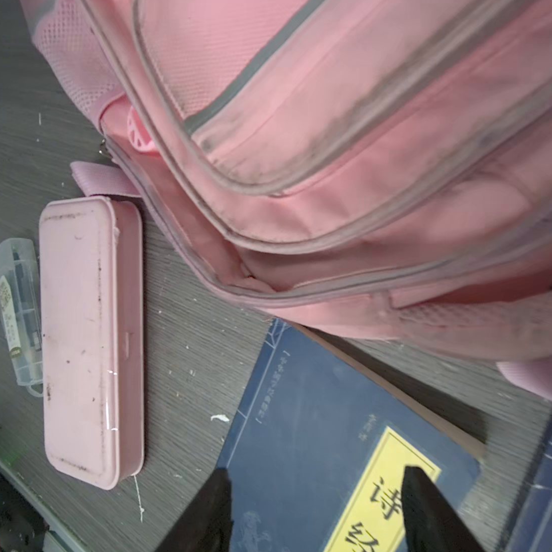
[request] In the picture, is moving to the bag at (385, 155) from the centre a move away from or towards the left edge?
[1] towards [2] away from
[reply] [2]
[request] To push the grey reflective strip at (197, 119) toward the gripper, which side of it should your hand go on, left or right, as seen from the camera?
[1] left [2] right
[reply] [1]
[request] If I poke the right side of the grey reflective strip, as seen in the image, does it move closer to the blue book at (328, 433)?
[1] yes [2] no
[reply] [2]
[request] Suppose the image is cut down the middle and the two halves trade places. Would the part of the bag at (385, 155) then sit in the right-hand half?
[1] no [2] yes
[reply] [1]
